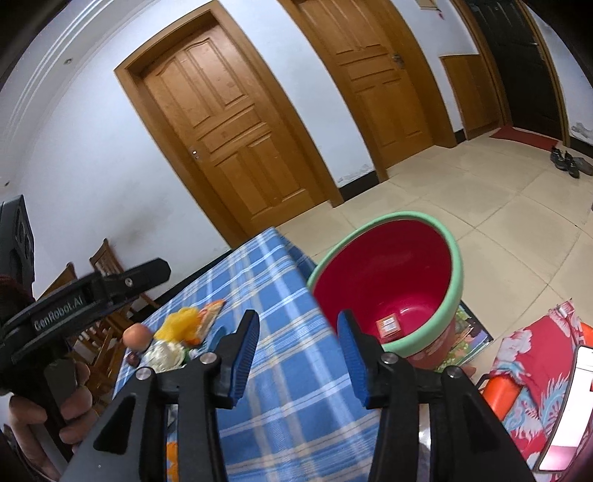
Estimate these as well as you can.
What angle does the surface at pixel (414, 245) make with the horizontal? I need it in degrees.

89 degrees.

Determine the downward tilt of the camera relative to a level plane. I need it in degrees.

27 degrees.

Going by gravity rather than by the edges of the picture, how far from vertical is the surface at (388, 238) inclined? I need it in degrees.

5 degrees.

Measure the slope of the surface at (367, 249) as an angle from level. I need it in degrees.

83 degrees.

